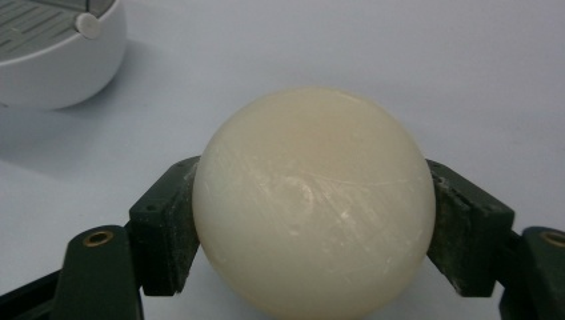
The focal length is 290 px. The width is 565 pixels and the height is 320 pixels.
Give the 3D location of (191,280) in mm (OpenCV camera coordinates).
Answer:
(-37, 50, 118)

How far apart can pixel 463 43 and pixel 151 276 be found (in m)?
0.19

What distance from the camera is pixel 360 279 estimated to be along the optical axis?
56mm

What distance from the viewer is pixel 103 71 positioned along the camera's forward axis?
14.5cm

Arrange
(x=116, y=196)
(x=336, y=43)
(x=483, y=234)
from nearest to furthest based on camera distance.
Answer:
(x=483, y=234)
(x=116, y=196)
(x=336, y=43)

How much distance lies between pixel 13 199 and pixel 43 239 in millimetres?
29

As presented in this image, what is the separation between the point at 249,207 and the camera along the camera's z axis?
6.0 cm

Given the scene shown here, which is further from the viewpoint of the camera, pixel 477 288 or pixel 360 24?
pixel 360 24

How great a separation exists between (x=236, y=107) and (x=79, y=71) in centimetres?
7.4

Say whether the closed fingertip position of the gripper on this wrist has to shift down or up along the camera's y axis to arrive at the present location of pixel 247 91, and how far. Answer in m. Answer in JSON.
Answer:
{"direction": "up", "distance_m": 0.044}

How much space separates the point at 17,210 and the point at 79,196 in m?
0.03

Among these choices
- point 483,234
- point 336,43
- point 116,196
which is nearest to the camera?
point 483,234

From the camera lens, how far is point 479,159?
5.22 inches

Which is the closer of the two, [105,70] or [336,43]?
[105,70]

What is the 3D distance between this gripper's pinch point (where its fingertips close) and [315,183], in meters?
0.05

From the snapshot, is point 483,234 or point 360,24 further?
point 360,24

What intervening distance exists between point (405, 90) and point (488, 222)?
4.05 inches

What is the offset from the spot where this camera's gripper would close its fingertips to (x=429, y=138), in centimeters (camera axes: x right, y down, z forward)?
(6.2, -1.7, 2.6)

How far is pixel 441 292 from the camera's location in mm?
111

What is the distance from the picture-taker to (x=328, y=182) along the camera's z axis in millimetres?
62

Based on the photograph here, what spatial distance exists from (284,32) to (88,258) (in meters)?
0.16

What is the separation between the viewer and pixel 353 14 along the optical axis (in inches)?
6.99

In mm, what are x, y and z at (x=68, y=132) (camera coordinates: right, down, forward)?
(-114, -14, 154)

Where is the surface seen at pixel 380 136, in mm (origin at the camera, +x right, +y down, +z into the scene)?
(23, -5, 67)

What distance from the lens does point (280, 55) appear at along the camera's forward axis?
0.549 feet

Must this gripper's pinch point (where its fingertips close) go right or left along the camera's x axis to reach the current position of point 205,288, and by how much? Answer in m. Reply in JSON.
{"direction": "left", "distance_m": 0.040}

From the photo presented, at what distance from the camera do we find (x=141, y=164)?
143mm
